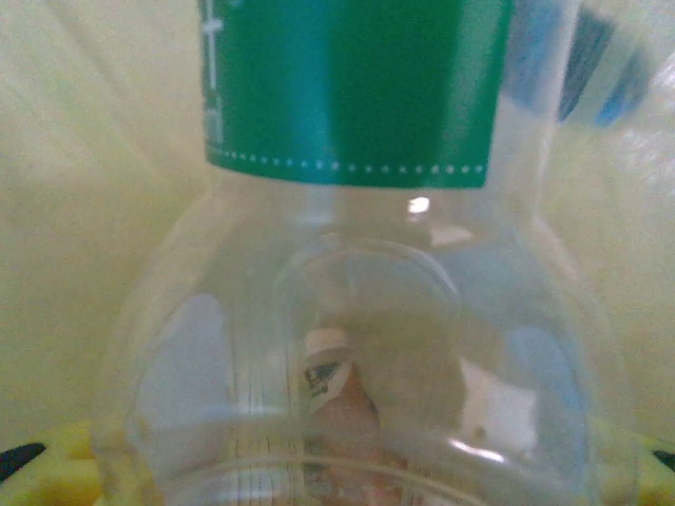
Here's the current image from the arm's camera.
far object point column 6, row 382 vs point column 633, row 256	point column 633, row 256
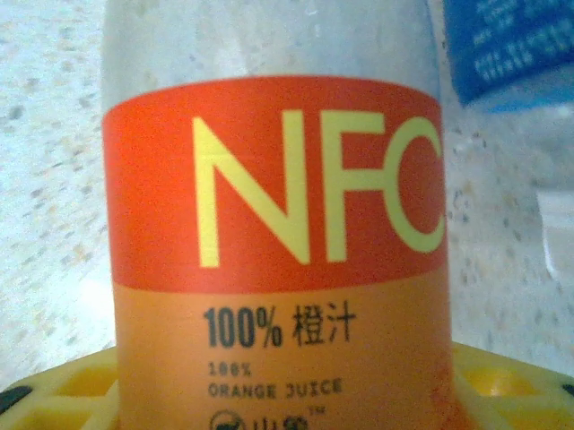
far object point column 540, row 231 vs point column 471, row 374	point column 540, row 231
